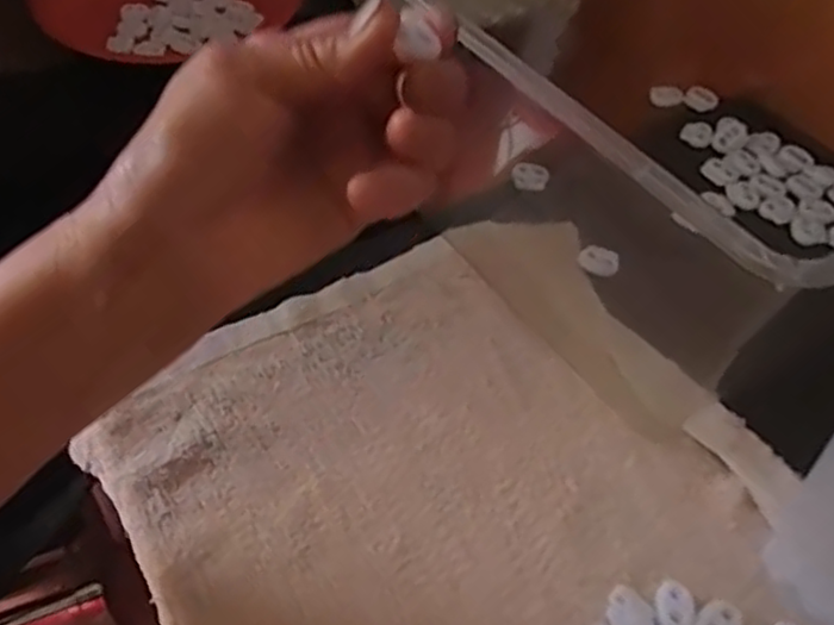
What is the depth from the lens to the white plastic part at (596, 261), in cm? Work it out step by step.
Edge pixels: (577, 260), (619, 260)
Physical size parallel to the image plane: about 2.4 cm
Size in the image = 619 - 577 = 42 px
Focal length: about 790 px
Depth = focal length * physical size / size in the image = 790 * 2.4 / 42 = 45.1 cm
